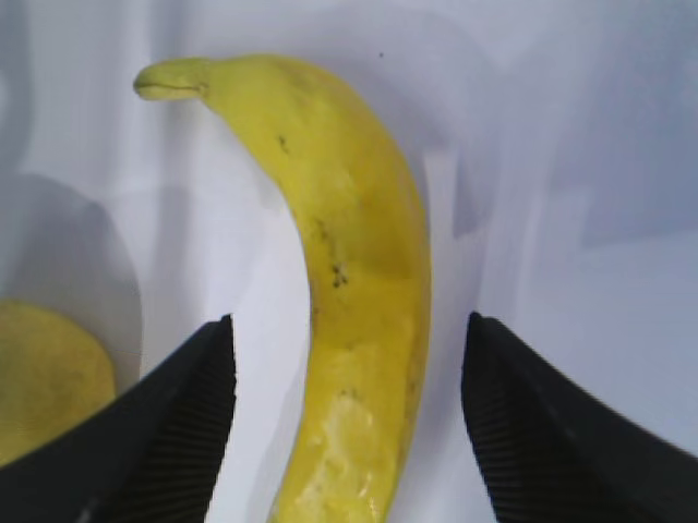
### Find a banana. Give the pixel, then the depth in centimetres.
(x=354, y=295), 12.7 cm

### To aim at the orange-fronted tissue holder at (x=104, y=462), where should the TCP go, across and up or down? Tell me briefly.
I can't see the orange-fronted tissue holder here.

